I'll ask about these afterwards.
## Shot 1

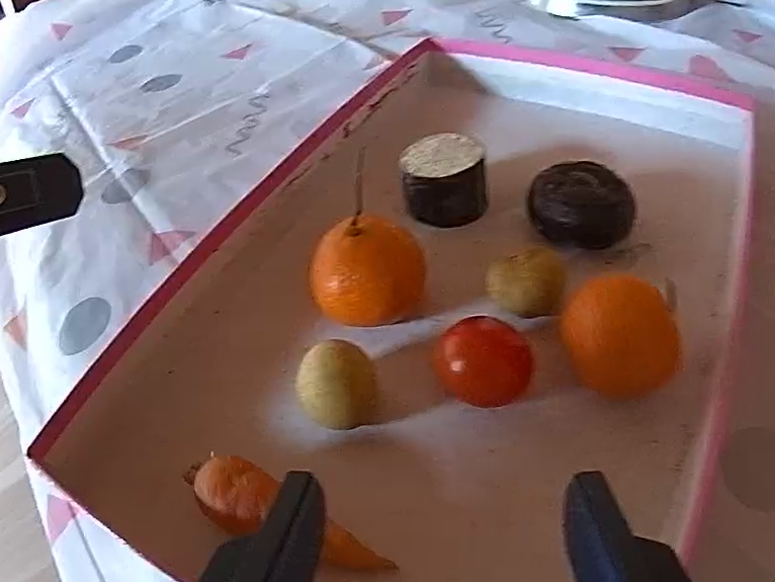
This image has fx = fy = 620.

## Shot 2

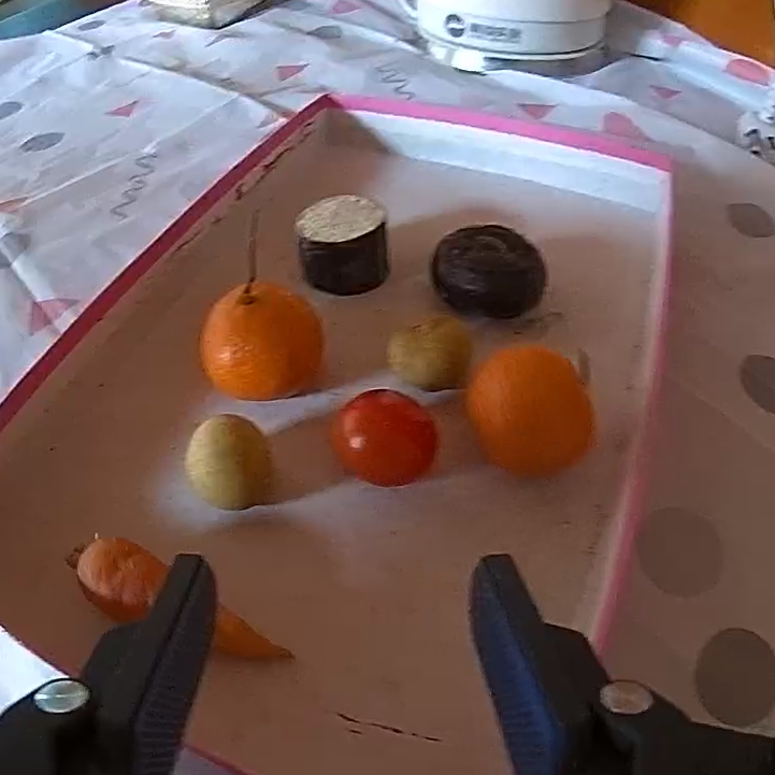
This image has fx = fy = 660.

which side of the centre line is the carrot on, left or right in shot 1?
Left
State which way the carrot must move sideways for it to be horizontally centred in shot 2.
Right
